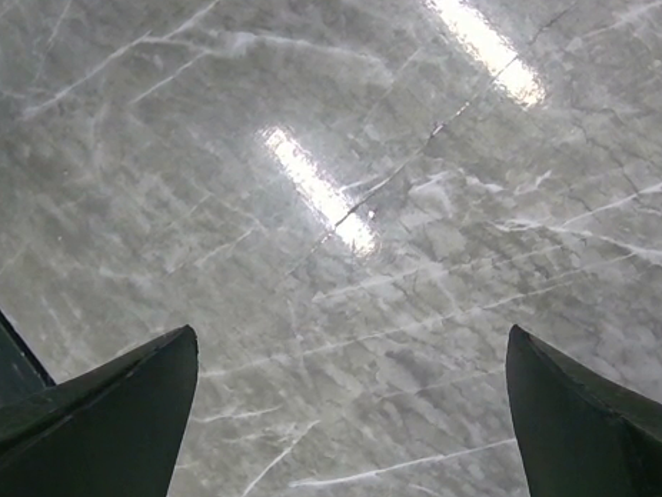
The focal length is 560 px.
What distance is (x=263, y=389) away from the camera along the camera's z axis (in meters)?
0.34

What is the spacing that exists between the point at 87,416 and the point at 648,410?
0.303 ft

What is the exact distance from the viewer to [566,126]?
0.863ft

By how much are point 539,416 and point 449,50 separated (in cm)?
21.3

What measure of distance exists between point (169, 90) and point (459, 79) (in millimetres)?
171

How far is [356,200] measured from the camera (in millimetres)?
306

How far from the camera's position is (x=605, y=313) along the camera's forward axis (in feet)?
0.87

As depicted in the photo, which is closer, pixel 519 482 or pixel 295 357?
pixel 519 482

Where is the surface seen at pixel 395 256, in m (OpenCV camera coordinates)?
(0.035, 0.004, 0.301)

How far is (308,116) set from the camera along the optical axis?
12.24 inches

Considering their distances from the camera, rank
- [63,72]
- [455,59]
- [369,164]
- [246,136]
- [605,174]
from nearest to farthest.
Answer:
[605,174], [455,59], [369,164], [246,136], [63,72]

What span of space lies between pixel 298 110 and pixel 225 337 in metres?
0.14

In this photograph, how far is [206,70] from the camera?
33.1 cm

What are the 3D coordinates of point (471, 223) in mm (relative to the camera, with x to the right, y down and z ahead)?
(72, -13, 284)

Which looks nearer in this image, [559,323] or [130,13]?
[559,323]

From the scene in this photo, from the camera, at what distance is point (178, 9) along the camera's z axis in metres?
0.33

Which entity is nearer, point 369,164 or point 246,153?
point 369,164

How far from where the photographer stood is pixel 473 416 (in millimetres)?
294

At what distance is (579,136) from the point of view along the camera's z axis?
0.857ft

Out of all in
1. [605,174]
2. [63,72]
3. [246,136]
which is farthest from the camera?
[63,72]

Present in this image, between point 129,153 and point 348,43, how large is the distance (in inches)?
6.05

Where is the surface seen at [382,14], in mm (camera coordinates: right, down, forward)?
(27, -119, 290)

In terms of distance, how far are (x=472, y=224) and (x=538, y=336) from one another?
0.07m
